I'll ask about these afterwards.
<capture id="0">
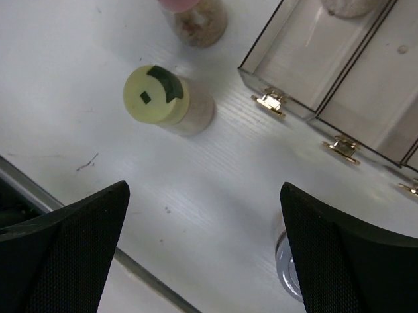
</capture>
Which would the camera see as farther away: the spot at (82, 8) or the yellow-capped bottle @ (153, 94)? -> The spot at (82, 8).
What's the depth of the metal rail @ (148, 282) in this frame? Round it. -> Approx. 33 centimetres.
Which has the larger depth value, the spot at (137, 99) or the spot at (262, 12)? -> The spot at (262, 12).
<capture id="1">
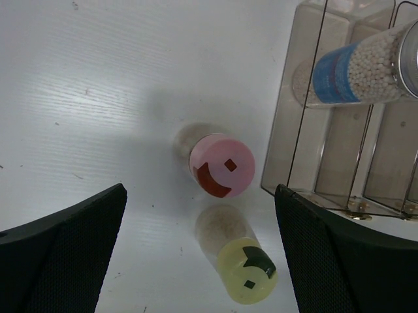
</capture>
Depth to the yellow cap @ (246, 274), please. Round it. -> Approx. 22 centimetres.
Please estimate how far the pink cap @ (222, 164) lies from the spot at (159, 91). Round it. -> Approx. 13 centimetres.
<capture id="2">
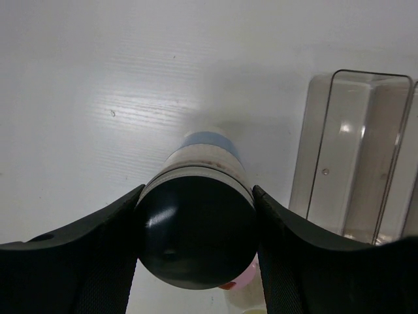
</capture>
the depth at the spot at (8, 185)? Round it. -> Approx. 33 centimetres.
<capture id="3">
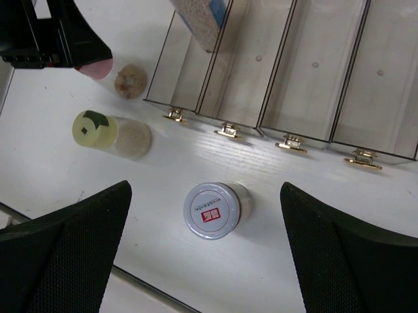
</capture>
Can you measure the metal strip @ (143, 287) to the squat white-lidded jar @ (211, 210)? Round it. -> Approx. 22 centimetres.
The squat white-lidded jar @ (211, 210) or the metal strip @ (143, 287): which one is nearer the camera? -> The squat white-lidded jar.
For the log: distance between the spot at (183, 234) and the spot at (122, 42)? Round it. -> Approx. 35 centimetres.
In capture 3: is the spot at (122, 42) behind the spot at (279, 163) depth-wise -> Yes.
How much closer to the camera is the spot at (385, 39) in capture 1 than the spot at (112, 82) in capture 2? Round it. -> 11 centimetres.
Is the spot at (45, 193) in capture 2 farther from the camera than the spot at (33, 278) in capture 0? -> Yes.
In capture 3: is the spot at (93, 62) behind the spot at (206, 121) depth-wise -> No.
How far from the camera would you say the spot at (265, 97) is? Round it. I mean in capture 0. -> Approx. 25 centimetres.
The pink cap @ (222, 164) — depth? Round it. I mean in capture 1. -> Approx. 19 centimetres.
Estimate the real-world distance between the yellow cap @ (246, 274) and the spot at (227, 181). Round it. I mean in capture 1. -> Approx. 8 centimetres.
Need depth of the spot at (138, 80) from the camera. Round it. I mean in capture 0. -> Approx. 21 centimetres.
